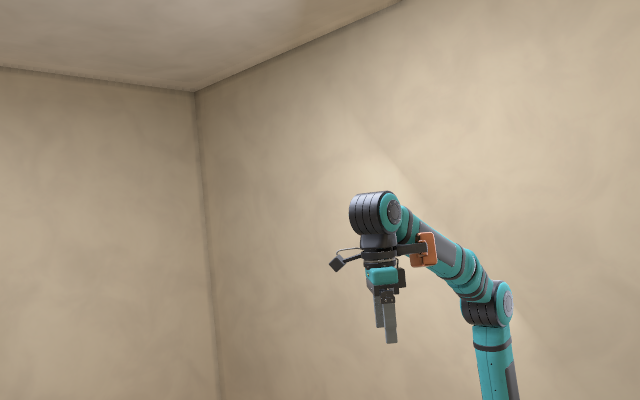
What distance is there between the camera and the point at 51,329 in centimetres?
304.6

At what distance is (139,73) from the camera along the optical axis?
3.36m

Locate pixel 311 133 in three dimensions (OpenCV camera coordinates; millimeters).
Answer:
(-54, -425, 3069)

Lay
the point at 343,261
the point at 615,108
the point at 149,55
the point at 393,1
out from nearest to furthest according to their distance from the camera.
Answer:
the point at 343,261 → the point at 615,108 → the point at 393,1 → the point at 149,55

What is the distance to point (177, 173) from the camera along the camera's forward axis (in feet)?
12.43

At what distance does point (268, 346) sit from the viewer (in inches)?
136.24

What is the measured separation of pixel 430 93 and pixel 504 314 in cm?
151.0

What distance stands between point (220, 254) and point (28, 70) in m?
1.82

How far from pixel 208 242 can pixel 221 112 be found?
1056 mm

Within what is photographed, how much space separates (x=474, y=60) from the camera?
2307 mm

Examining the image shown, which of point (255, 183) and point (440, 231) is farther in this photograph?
point (255, 183)

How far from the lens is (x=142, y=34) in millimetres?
2689

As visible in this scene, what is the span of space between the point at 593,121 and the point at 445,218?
2.618 feet

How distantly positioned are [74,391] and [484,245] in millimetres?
2716

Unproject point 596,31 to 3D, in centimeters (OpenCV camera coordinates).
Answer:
(112.3, -68.5, 194.9)

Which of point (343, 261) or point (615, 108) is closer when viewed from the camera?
point (343, 261)

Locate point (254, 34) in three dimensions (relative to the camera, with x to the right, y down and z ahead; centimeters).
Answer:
(-38.8, -98.1, 284.4)

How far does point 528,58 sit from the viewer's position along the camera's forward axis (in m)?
2.14

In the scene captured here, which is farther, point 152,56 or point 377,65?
point 152,56

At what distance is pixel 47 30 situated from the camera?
252.0 centimetres

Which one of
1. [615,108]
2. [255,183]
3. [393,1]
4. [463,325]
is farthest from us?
[255,183]

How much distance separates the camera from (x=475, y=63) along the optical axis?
2.30 metres

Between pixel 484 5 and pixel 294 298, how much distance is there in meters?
2.09
